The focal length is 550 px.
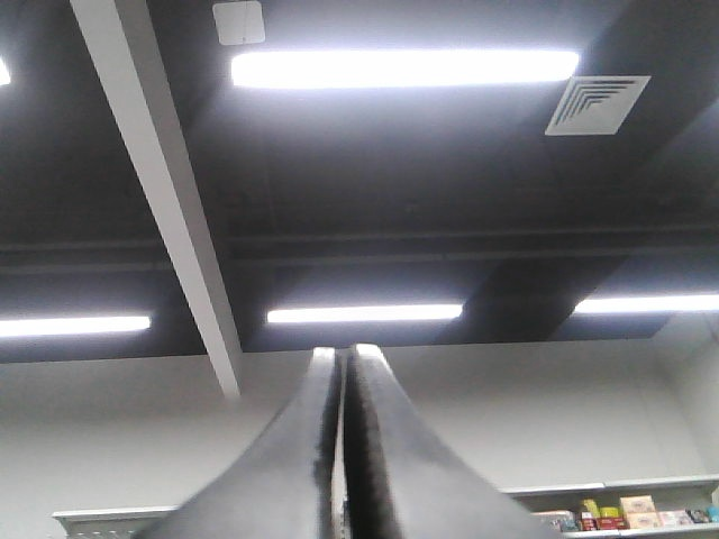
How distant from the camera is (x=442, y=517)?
6.3 cm

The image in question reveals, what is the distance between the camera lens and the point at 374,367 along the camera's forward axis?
10.4cm

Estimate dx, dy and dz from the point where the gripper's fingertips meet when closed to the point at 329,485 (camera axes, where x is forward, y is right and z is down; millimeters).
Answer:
(-50, -2, 0)

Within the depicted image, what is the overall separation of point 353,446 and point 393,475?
0.102 feet

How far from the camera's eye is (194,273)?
2.82 metres

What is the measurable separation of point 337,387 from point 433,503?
1.30 inches

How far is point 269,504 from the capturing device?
0.209ft

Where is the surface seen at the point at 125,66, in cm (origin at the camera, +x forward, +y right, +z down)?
(183.0, -72.3, -58.4)

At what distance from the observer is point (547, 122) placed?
3.25 meters

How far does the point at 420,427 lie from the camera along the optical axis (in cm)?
8.5

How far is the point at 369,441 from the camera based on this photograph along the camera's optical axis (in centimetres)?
8.6

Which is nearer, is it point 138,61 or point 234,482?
point 234,482

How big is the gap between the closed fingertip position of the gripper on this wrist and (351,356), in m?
0.01

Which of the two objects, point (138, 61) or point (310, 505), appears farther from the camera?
point (138, 61)

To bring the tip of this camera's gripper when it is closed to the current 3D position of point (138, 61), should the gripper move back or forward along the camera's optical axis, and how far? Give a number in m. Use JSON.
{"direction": "forward", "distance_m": 1.761}

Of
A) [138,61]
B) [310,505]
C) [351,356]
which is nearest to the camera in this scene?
[310,505]

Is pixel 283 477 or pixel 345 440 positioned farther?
pixel 345 440

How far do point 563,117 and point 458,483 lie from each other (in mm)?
3502

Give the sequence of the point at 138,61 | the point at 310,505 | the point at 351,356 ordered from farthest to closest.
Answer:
the point at 138,61, the point at 351,356, the point at 310,505

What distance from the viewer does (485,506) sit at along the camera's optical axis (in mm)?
66

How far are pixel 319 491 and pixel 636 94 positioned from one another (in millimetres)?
3604

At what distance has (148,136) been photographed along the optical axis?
2064 mm

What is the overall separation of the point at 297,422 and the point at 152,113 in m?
2.12

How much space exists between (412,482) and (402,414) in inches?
0.69

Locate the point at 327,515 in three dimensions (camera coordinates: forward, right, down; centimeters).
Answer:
(6.2, -0.2, 3.0)

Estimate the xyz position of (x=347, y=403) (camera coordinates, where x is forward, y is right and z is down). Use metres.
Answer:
(0.110, 0.000, 0.031)
